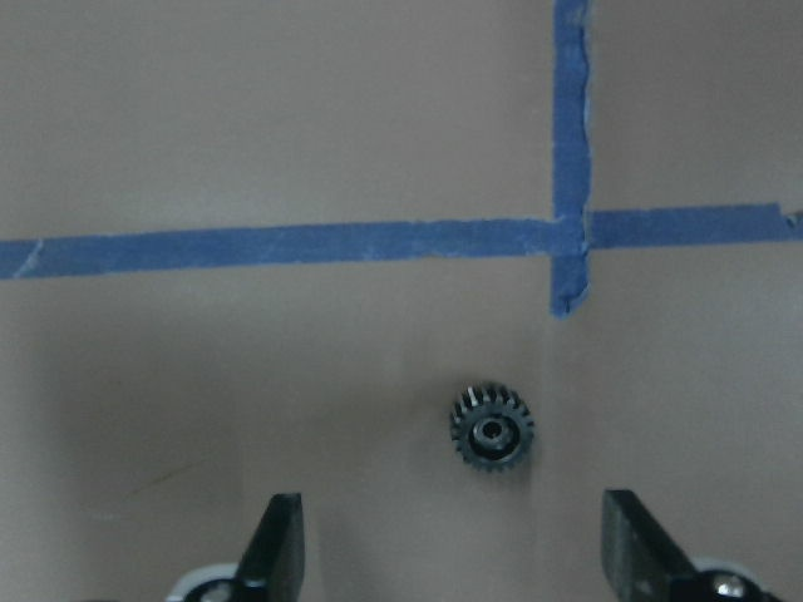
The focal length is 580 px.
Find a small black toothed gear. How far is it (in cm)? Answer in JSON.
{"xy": [492, 420], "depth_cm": 15.5}
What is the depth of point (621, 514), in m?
0.14
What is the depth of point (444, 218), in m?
0.15
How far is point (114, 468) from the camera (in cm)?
16.2
